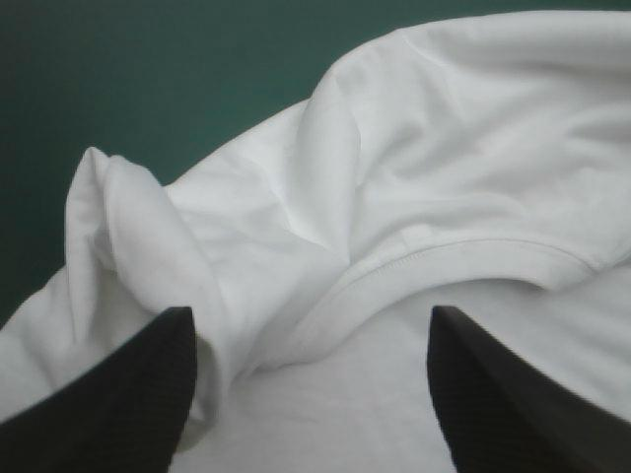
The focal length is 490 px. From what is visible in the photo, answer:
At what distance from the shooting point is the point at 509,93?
28.1 centimetres

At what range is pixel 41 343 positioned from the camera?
0.675 feet

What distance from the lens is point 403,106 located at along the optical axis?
0.884 ft

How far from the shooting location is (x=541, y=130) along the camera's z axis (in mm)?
284

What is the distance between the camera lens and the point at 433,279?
0.252 meters

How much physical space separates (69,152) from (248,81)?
0.325 feet

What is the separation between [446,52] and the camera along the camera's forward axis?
0.912 ft

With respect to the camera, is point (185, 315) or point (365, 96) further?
point (365, 96)

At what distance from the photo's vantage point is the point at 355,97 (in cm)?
26.6

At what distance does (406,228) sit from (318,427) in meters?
0.108

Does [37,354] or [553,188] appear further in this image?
[553,188]

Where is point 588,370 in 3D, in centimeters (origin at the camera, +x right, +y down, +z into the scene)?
(14.4, 8.2, 25.6)

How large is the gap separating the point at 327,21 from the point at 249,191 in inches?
4.61

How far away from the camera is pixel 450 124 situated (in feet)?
0.882

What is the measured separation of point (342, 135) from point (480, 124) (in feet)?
0.276

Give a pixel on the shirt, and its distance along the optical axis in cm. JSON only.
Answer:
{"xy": [414, 197], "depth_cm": 26.5}

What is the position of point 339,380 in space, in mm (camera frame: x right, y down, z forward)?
(14, 82, 238)

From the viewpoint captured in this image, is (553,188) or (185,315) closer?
(185,315)
